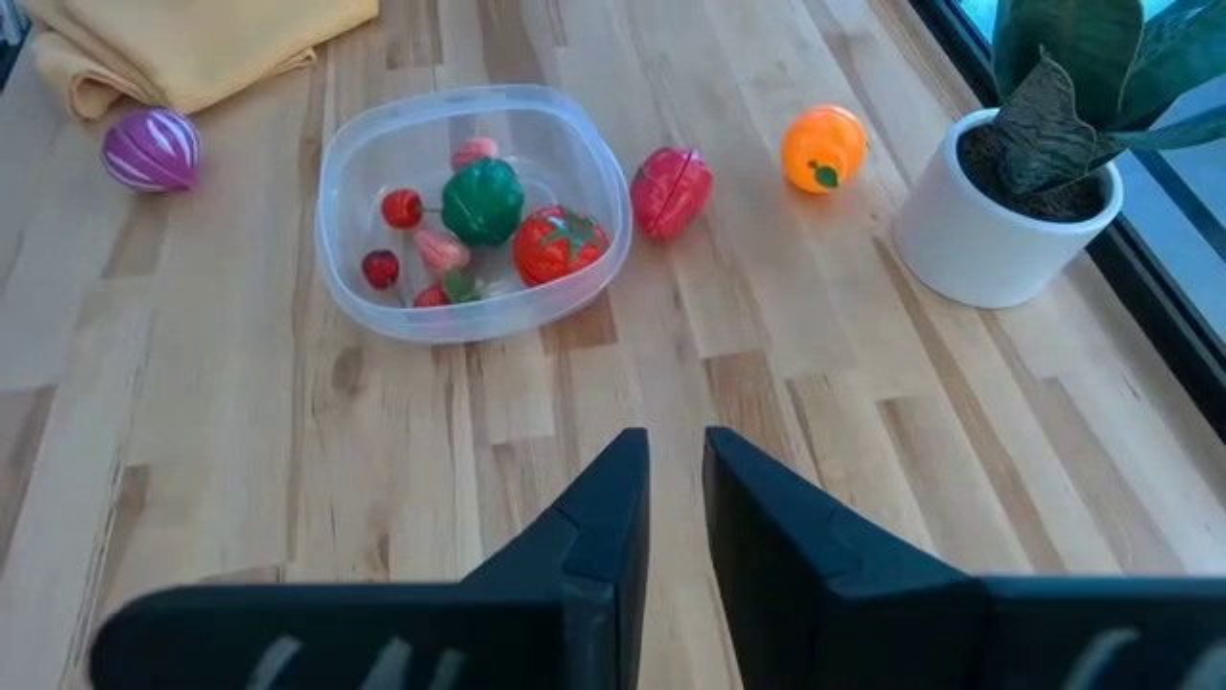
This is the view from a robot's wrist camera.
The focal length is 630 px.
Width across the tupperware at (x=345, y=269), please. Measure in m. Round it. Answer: Around 0.18 m, I'd say.
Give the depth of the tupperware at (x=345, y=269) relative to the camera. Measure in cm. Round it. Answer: It's about 36 cm away.
